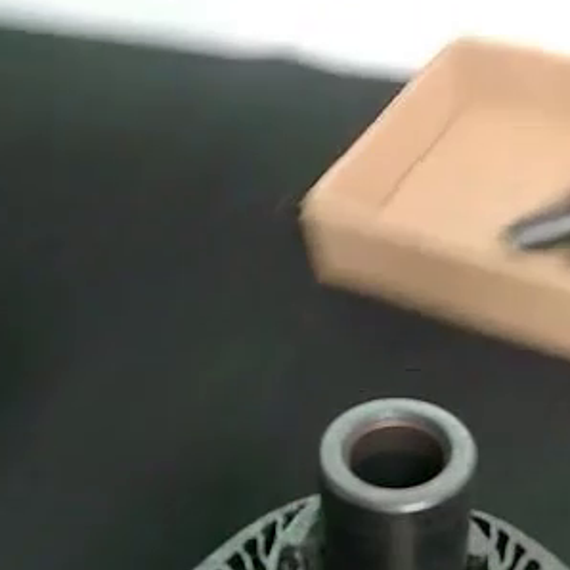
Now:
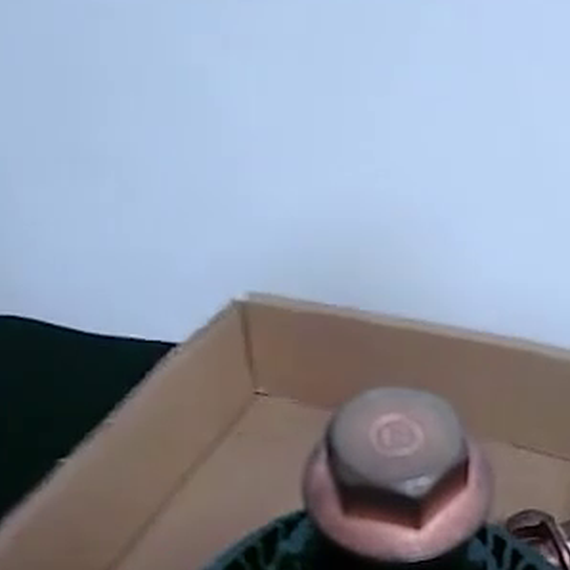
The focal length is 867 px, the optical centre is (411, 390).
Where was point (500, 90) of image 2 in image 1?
out of view
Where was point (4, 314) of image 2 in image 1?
[276, 59]
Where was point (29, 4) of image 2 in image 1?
out of view
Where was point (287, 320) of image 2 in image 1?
[486, 59]
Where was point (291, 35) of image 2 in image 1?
out of view
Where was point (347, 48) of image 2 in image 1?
out of view
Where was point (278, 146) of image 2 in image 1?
out of view
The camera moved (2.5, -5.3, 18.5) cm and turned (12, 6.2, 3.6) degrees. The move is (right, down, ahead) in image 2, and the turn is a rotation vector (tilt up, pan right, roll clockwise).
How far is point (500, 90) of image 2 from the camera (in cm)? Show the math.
Same point in image 1: out of view, so can't triangulate
Estimated depth ≈ 27.5 cm
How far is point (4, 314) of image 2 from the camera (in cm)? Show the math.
Same point in image 1: (276, 59)
Lens distortion: small
With the camera's turn undone = (276, 59) rotated by (-12, -6.2, -3.6) degrees = (173, 261)
Disparity in x = 173 - 4 = 169 px
Pixels from centre = 173 - 411 = -238 px
Depth = (focal length × move right - pixels from centre × move ahead) / disparity = (867 × 2.5 - (-238) × 18.5) / 169 = (2167.5 - (-4403)) / 169 = 6570.5 / 169 = 38.9 cm
